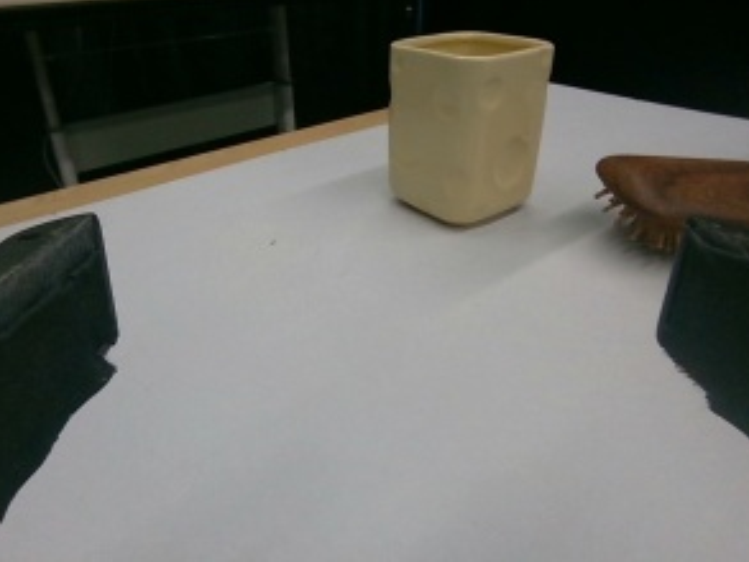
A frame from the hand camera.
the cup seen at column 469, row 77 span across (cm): 9.8
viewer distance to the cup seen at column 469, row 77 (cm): 31.6
